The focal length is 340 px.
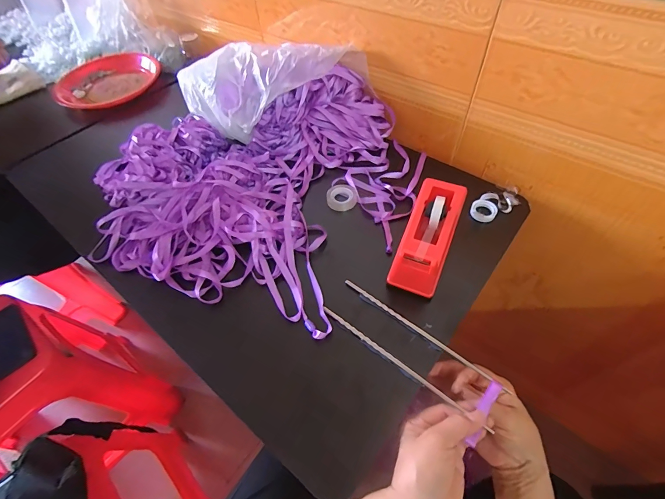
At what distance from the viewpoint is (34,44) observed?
1.075 metres

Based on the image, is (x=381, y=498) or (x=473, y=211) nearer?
(x=381, y=498)

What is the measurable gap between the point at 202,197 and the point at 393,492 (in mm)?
441

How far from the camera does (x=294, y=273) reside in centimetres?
46.1

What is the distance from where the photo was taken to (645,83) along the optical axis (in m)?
0.386

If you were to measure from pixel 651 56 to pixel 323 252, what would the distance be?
1.440 feet

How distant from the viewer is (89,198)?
3.383 feet

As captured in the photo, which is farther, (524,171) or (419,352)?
(524,171)

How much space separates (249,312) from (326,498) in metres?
0.218

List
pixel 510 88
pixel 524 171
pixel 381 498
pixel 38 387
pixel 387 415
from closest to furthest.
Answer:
pixel 381 498 → pixel 387 415 → pixel 510 88 → pixel 524 171 → pixel 38 387

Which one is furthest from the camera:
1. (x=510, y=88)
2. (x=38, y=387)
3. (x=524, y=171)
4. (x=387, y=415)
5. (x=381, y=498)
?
(x=38, y=387)

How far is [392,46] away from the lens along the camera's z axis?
21.40 inches

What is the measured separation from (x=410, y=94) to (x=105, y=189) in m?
0.539

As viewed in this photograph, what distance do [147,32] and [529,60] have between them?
92.6cm

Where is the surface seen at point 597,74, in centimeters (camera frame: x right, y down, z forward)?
(31.9, -21.1, 40.6)

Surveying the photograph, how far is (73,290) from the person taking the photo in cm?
117.8

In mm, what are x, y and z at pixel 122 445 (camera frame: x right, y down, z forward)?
(-470, 439, 755)

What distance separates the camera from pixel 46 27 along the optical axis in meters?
1.016

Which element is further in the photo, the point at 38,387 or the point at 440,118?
the point at 38,387

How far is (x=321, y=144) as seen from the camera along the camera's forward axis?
607mm

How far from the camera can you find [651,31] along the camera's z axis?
35.4cm

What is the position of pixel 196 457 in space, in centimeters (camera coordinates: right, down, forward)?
(-42.8, 65.5, 105.8)

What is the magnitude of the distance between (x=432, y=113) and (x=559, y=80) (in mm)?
196
